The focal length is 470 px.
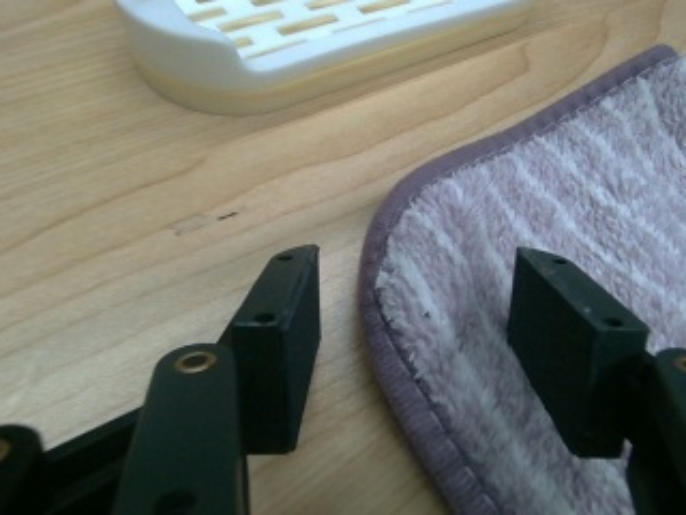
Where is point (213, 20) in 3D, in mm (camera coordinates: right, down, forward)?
(-42, -77, 152)

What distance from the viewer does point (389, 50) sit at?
0.156 metres

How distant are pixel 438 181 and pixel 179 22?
83 millimetres

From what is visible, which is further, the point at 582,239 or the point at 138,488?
the point at 582,239

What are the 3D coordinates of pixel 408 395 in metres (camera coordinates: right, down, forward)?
(0.014, 0.030, 0.100)

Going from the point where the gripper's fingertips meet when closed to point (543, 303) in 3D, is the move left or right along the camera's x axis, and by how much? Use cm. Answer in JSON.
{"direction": "right", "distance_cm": 1.9}

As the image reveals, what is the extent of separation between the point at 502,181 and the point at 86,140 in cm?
12.0

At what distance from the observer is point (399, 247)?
0.369 feet

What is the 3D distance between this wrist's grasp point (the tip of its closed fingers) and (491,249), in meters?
0.023

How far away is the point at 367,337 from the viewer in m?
0.108

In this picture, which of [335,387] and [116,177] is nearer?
[335,387]

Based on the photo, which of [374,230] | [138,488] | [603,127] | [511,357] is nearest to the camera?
[138,488]

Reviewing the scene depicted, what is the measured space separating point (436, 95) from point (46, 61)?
12.8 centimetres

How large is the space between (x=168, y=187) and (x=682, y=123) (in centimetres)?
16.2

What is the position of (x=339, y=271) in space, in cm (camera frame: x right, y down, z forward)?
(-0.1, 0.4, 12.2)

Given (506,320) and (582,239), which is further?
(582,239)

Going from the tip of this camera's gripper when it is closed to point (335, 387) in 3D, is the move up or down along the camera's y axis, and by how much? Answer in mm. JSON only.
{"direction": "down", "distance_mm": 22}

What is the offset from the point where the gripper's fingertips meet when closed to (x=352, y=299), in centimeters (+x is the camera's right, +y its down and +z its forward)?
(-1.4, 0.3, 0.5)

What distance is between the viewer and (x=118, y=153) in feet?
0.448

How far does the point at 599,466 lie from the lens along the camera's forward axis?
84 mm

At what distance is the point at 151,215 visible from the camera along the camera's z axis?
126mm

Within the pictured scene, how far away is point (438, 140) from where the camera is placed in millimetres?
150

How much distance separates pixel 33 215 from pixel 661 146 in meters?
0.184

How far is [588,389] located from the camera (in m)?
0.068

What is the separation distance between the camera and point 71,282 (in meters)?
0.115

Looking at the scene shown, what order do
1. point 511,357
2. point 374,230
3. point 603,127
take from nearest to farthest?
point 511,357
point 374,230
point 603,127

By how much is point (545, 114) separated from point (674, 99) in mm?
46
